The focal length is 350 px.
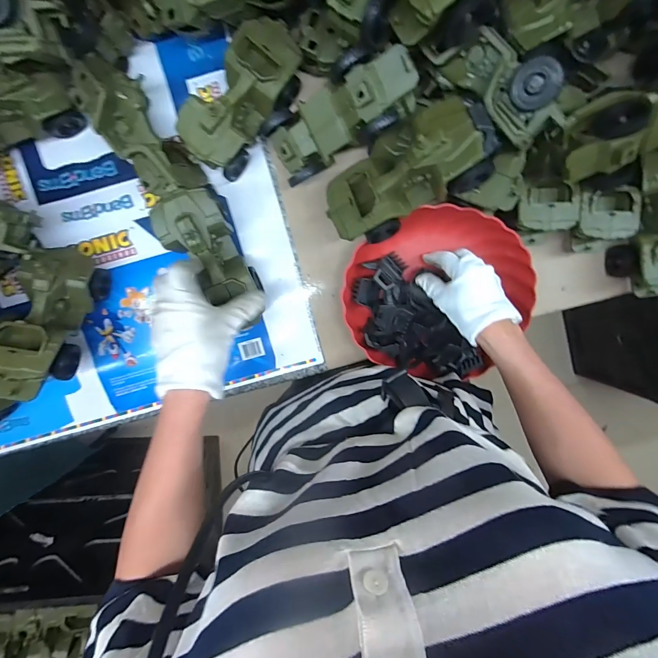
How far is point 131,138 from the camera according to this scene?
1.461ft

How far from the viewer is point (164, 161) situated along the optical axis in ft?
1.383

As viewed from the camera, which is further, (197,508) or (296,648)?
(197,508)

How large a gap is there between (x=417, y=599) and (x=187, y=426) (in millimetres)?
255

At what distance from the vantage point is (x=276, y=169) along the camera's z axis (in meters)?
0.489

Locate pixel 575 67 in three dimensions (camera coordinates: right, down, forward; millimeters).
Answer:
(307, -325, 437)

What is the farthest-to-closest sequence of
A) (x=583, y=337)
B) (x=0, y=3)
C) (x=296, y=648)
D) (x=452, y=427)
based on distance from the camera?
(x=583, y=337) > (x=0, y=3) > (x=452, y=427) > (x=296, y=648)

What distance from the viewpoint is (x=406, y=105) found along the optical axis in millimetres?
396

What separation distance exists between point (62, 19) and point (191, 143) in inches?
6.25

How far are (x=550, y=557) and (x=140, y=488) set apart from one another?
1.118 ft

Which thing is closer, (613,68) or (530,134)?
(530,134)

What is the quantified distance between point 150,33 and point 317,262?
343 mm

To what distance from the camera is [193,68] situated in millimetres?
474

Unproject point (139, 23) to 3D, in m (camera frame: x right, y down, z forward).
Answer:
(-0.225, -0.363, 0.418)

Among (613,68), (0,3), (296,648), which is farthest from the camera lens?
(613,68)

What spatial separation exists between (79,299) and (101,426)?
20.1 centimetres

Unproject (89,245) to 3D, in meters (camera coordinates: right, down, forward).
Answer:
(-0.338, -0.119, 0.497)

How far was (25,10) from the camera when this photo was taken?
337mm

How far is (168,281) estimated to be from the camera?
1.207 feet

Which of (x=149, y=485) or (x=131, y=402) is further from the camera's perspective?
(x=131, y=402)

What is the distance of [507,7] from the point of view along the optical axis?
37.3 centimetres

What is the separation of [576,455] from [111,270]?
2.002 feet

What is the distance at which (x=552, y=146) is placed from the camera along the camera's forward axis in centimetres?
42.5
